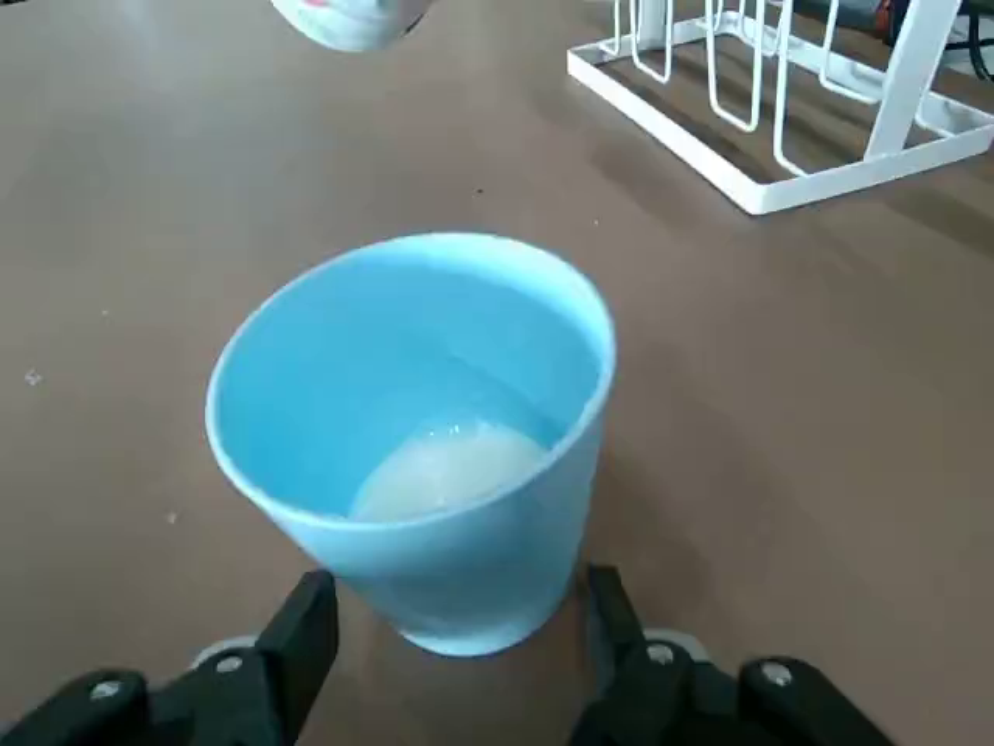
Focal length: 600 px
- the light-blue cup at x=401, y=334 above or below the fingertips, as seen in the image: Above
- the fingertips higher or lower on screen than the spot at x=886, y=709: Higher
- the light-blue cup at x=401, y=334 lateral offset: Left 1.6 centimetres
